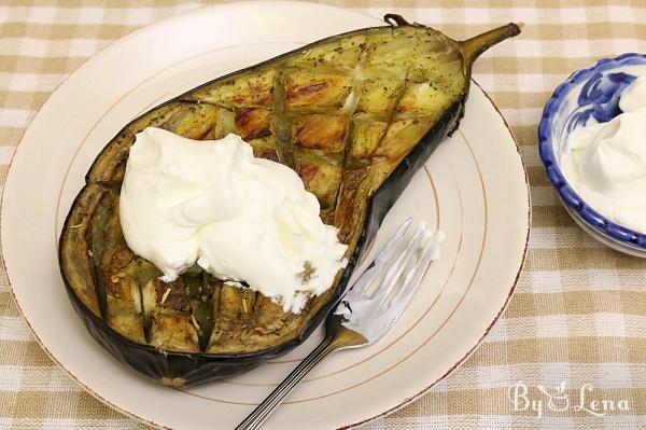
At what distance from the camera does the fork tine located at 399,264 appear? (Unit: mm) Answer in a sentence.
In this image, the depth of the fork tine located at 399,264 is roughly 567 millimeters.
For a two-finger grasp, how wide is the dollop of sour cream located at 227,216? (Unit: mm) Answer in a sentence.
The dollop of sour cream located at 227,216 has a width of 66 millimeters.
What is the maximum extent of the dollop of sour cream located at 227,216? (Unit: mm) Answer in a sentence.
Lengthwise, the dollop of sour cream located at 227,216 comes in at around 101 millimeters.
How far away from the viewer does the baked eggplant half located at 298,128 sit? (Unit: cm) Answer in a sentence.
Relative to the camera, the baked eggplant half located at 298,128 sits at a depth of 57.8 centimeters.
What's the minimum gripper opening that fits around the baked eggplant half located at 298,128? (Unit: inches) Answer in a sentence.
The physical width of the baked eggplant half located at 298,128 comes out to 4.5 inches.
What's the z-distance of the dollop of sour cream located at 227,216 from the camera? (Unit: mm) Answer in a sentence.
The estimated depth of the dollop of sour cream located at 227,216 from the camera is 521 millimeters.
